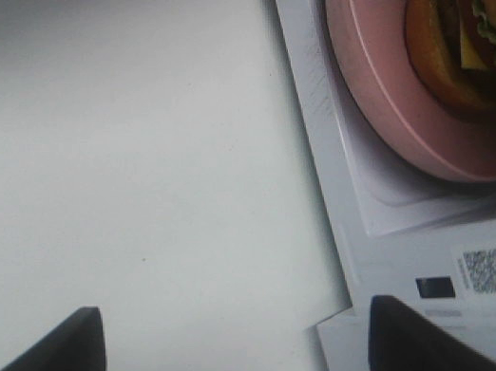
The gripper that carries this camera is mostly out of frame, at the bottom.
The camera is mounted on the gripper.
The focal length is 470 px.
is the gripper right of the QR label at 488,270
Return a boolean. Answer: False
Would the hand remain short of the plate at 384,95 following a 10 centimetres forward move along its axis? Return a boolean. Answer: True
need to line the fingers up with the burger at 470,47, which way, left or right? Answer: I'm going with right.
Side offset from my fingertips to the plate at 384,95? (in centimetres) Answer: 8.2 centimetres right.
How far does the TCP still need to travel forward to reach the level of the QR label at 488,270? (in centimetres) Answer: Roughly 9.0 centimetres ahead of the tips.
